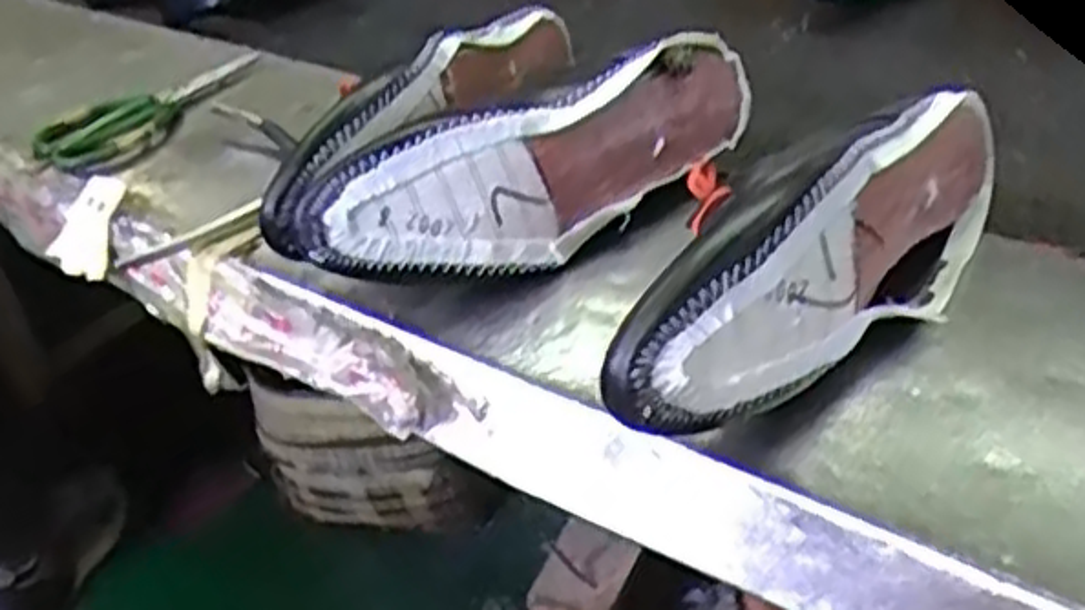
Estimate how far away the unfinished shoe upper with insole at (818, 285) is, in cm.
48.9
